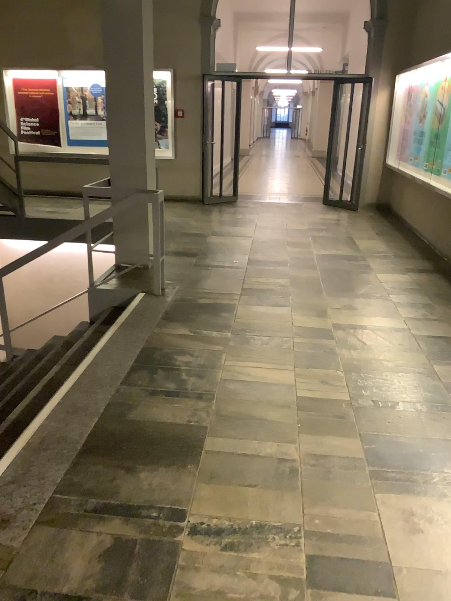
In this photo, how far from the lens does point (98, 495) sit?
208 centimetres

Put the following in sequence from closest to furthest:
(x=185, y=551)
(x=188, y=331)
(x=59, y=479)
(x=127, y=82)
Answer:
(x=185, y=551), (x=59, y=479), (x=188, y=331), (x=127, y=82)

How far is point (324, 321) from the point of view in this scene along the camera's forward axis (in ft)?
12.9

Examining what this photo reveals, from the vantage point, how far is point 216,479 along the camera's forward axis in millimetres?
2201

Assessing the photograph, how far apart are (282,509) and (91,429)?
104 centimetres

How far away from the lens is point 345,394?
114 inches

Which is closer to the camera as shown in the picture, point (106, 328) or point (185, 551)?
point (185, 551)

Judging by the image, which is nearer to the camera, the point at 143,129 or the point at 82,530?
the point at 82,530

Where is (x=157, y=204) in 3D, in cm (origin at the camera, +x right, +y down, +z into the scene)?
(-60, -80, 445)

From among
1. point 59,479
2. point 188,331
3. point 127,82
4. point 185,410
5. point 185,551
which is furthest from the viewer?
point 127,82

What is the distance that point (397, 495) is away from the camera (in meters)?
2.12

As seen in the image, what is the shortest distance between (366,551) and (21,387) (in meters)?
2.63

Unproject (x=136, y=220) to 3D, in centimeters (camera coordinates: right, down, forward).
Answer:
(-78, -65, 441)

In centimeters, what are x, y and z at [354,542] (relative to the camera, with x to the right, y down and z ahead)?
(49, 94, 188)

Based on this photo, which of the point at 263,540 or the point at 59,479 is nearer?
the point at 263,540

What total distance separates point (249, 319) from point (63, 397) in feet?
5.36

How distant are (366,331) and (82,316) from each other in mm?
2526

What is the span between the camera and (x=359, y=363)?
3.28 m

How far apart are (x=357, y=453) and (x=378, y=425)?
29 centimetres

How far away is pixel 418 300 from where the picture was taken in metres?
4.43

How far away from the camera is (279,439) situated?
249cm

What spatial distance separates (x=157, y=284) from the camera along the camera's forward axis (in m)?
4.47

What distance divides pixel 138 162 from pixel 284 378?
2792mm
